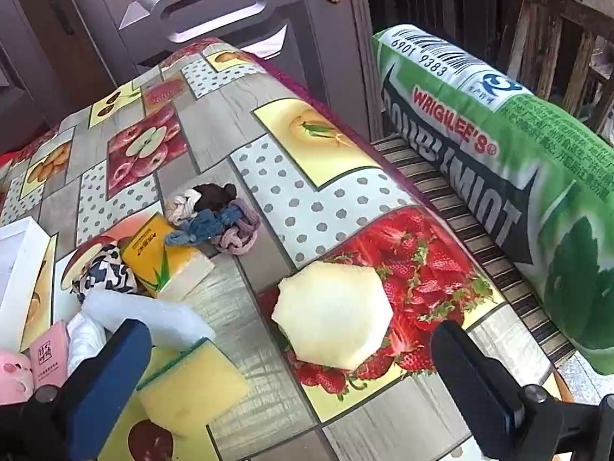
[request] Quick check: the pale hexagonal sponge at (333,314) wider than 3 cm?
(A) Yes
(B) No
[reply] (A) Yes
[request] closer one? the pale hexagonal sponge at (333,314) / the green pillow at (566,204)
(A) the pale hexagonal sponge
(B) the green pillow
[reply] (A) the pale hexagonal sponge
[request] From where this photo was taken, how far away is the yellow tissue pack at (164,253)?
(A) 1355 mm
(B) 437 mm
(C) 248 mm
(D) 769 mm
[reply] (C) 248 mm
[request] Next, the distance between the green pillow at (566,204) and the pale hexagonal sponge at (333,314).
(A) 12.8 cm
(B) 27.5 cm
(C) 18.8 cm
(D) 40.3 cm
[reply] (B) 27.5 cm
